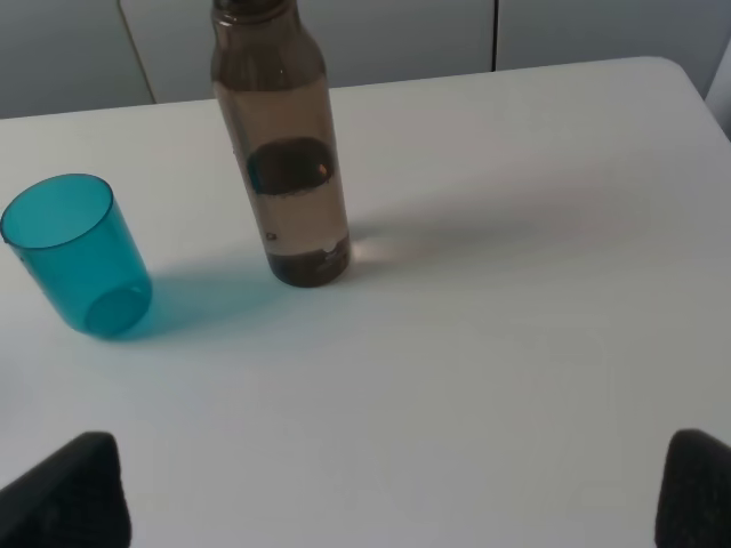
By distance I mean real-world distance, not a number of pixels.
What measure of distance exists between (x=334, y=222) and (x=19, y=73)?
545 mm

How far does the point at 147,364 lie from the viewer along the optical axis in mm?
461

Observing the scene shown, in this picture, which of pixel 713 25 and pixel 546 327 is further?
pixel 713 25

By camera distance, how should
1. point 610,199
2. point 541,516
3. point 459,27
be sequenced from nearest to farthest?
point 541,516 → point 610,199 → point 459,27

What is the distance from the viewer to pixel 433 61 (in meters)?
0.81

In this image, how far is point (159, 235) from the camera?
546 millimetres

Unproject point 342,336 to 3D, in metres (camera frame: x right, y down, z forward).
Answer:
(-0.017, 0.040, 0.466)

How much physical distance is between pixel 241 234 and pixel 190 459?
19.1 cm

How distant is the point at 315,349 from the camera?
460 millimetres

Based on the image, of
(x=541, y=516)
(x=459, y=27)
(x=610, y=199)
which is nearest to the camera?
(x=541, y=516)

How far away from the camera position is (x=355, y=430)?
0.42 metres

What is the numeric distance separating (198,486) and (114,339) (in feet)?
0.43

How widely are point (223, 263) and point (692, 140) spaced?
1.300 ft

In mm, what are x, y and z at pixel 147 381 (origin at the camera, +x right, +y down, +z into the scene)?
(-142, 68, 452)

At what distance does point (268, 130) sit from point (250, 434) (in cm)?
18.0

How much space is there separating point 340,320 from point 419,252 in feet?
0.28

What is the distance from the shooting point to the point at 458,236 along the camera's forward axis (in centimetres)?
52.4

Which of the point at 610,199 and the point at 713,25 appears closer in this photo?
the point at 610,199

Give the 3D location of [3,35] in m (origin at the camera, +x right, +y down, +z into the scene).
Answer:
(-0.400, -0.264, 0.771)

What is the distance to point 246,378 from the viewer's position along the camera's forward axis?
448mm

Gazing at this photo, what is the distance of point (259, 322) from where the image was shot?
1.572ft

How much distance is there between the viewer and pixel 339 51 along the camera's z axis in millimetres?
802

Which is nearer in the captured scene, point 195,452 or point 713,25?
point 195,452
